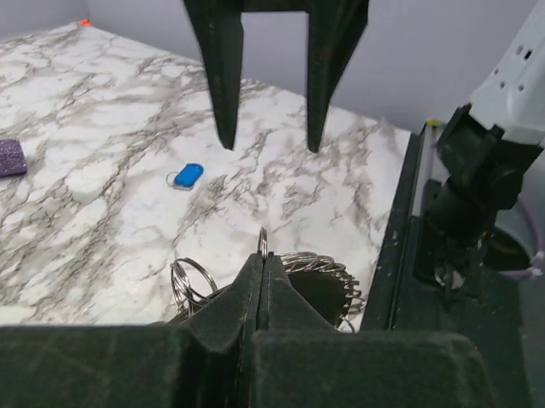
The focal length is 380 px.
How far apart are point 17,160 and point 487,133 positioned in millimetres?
474

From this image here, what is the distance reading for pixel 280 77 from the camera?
0.734 metres

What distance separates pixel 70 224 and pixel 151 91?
312 millimetres

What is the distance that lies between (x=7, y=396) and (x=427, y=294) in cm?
40.0

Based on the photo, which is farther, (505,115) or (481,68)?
(481,68)

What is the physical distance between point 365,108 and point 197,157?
37.1 cm

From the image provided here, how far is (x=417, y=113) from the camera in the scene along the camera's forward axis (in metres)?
0.688

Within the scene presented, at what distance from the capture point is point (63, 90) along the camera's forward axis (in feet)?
1.875

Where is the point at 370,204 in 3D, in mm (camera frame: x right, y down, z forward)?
(126, 0, 480)

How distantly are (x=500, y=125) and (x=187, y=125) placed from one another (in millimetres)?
396

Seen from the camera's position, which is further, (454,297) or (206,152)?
(206,152)

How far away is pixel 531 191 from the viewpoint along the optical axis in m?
0.563

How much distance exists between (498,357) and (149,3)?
0.822 metres

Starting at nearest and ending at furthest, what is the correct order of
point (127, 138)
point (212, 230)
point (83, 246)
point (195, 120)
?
point (83, 246) → point (212, 230) → point (127, 138) → point (195, 120)

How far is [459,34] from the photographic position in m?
0.595

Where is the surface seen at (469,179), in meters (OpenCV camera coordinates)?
(0.194, -0.025, 0.366)

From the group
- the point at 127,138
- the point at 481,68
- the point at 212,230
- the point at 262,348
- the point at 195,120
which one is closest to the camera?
the point at 262,348

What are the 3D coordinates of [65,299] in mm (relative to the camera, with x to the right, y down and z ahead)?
(-172, 79, 312)

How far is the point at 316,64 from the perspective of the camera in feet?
0.487

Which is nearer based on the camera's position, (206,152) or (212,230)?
(212,230)

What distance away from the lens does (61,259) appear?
341 millimetres

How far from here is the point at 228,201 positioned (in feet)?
1.439

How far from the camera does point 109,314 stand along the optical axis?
0.307m
